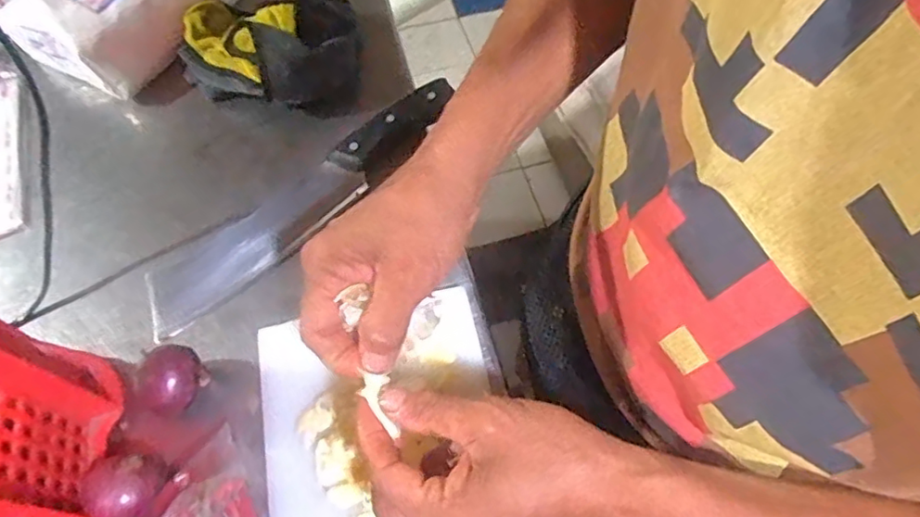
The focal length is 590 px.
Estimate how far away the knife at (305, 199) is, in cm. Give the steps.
Edges: (150, 308), (452, 95)
Physical size parallel to the image plane ≈ 29.6 cm
Apparent size = √((452 - 150)² + (308 - 95)²) = 370 px
Distance from the camera = focal length × physical size / apparent size = 590 × 29.6 / 370 = 47.2 cm
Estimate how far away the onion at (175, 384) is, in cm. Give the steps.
Edges: (134, 379), (208, 379)
Physical size parallel to the image plane ≈ 5.0 cm
Apparent size = 208 - 134 = 74 px
Distance from the camera = focal length × physical size / apparent size = 590 × 5.0 / 74 = 39.9 cm
